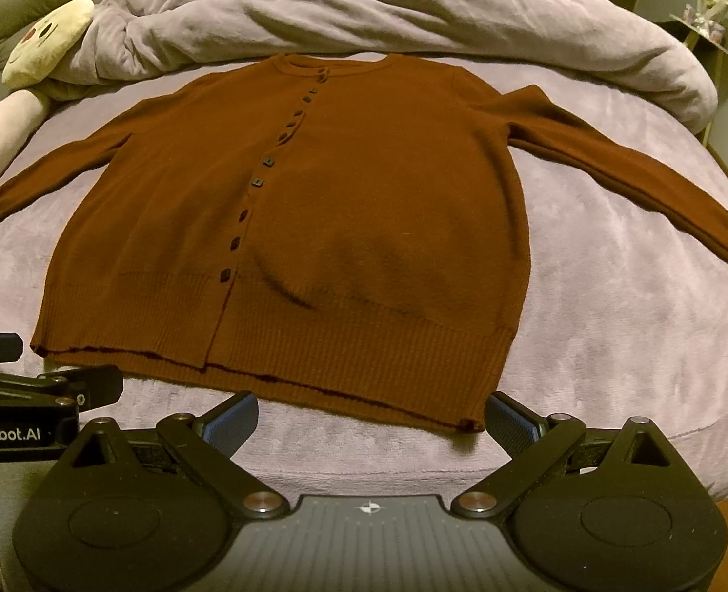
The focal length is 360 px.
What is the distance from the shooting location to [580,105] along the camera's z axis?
1.413 ft

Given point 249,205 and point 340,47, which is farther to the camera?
point 340,47

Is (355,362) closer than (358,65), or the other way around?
(355,362)

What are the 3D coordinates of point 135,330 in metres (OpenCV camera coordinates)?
(-0.163, 0.023, 0.222)

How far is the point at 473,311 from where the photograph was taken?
217 millimetres

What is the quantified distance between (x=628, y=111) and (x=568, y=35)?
165 mm

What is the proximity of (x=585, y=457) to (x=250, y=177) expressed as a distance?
0.969ft

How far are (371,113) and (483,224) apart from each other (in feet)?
0.578

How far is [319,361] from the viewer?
20.6 centimetres

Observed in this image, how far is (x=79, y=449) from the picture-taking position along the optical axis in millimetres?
60

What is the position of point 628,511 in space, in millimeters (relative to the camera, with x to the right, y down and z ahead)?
(47, 37, 43)

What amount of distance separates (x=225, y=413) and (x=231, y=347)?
0.125 m

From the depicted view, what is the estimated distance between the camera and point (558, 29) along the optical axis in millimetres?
408

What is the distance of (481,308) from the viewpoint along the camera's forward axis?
219 millimetres

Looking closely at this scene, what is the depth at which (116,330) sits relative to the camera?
0.223m

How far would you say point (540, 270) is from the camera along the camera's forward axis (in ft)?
0.856

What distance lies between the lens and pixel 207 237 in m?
0.252

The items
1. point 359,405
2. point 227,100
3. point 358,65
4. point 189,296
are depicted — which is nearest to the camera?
point 359,405

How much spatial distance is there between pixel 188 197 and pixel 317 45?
0.394 m

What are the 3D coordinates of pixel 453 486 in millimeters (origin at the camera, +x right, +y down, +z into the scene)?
(51, 109, 184)

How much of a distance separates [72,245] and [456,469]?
37.8cm

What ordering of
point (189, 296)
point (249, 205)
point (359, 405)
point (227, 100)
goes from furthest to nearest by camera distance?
point (227, 100), point (249, 205), point (189, 296), point (359, 405)

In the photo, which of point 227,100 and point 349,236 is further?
point 227,100
